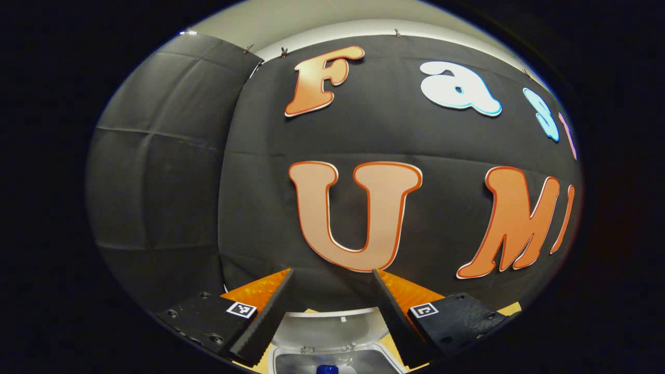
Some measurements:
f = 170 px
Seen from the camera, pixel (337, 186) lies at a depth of 42.6 centimeters.
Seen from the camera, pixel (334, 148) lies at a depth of 43.7 centimeters.
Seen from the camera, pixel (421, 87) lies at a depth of 34.6 centimeters.
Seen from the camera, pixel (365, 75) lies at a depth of 41.9 centimeters.
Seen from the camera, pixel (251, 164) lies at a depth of 53.0 centimeters.
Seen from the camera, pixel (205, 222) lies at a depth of 48.5 centimeters.
